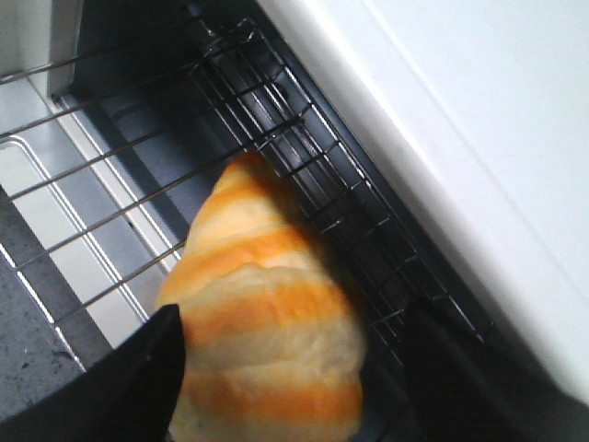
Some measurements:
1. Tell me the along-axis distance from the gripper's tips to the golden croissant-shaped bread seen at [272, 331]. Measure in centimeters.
approximately 1.3 cm
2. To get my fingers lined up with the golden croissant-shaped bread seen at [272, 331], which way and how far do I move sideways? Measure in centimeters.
left 0.8 cm
